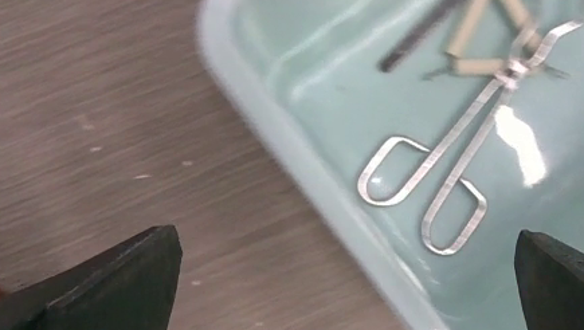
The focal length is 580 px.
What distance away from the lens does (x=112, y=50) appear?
1.224 feet

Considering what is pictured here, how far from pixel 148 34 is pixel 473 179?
0.22 metres

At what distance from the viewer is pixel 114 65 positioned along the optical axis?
372mm

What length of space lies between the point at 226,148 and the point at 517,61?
0.19m

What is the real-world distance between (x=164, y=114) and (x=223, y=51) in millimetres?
155

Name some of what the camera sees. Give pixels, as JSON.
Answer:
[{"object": "wire triangle", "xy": [492, 22]}]

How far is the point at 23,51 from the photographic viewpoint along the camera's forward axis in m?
0.37

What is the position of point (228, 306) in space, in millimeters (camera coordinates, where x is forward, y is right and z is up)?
(359, -37, -86)

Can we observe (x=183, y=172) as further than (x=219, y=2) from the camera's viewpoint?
Yes

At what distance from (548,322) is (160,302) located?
88 mm

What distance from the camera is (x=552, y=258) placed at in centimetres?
11.6

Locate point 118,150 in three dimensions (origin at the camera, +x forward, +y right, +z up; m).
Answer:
(0.368, -0.104, 0.009)

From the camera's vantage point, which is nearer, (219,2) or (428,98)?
(219,2)

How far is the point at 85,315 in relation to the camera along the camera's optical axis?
0.10 metres

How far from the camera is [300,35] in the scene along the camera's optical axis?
1.023 ft

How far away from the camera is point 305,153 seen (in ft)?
0.72

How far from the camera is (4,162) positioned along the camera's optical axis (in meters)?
0.37
